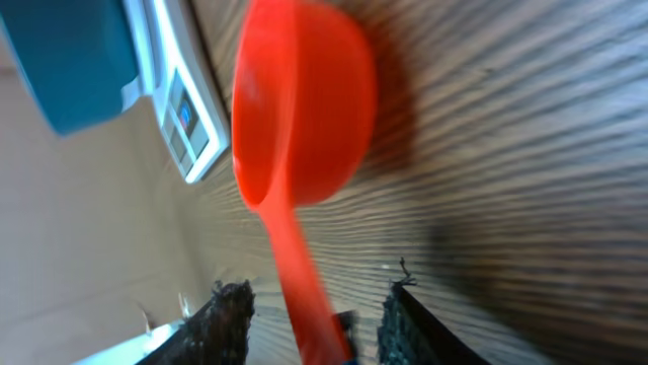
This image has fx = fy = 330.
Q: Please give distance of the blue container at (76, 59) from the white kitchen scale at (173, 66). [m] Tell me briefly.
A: ~0.057 m
